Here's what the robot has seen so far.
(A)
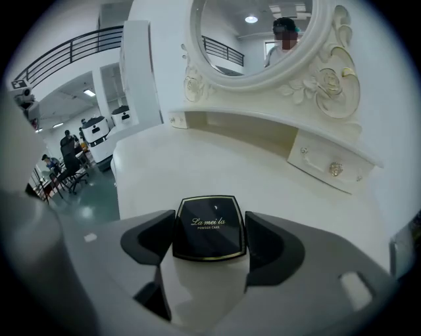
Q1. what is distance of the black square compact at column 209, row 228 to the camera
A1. Looks like 0.09 metres.

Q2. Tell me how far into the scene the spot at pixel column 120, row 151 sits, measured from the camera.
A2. That's 0.34 metres.

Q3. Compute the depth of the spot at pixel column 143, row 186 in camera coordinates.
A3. Somewhere near 0.19 metres.

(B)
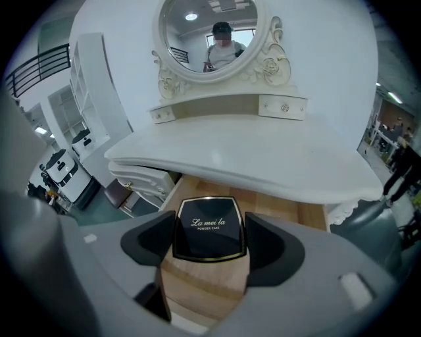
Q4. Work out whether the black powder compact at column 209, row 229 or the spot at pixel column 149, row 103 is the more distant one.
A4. That's the spot at pixel column 149, row 103.

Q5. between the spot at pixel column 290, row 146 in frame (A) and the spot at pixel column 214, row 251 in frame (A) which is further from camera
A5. The spot at pixel column 290, row 146 in frame (A) is further away.

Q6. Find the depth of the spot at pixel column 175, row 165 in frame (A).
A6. Maybe 0.23 metres.

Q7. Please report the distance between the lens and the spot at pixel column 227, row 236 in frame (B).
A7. About 0.09 metres from the camera.

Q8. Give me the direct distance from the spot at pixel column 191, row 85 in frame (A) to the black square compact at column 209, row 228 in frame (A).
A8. It's about 0.58 metres.

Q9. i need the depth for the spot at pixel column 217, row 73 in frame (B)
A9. Around 0.36 metres.

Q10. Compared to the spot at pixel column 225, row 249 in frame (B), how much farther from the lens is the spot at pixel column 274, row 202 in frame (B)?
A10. 0.15 metres.

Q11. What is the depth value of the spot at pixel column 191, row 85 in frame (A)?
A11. The camera is 0.42 metres from the spot at pixel column 191, row 85 in frame (A).

